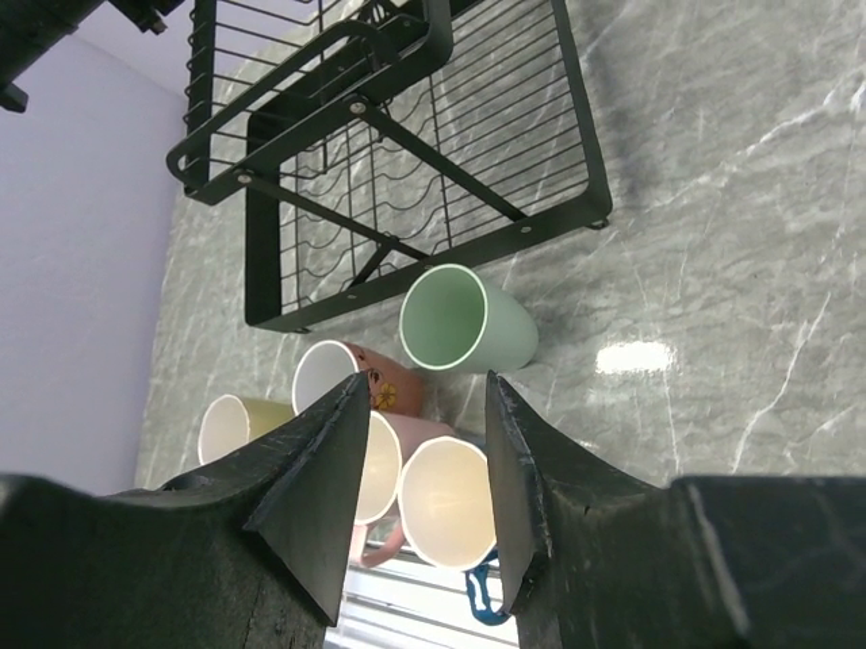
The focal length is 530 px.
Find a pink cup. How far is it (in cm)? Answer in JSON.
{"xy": [395, 436], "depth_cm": 38.3}
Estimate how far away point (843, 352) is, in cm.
32.6
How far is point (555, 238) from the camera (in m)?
0.460
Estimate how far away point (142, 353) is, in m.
0.860
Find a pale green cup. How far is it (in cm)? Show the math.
Pixel: (462, 323)
Edges: (401, 314), (534, 323)
Size in the image = √((534 - 401)² + (323 - 314)²) = 133 px
Real size ≈ 10.7 cm
Distance from the camera = focal length · real size / size in the image = 530 · 10.7 / 133 = 42.6 cm
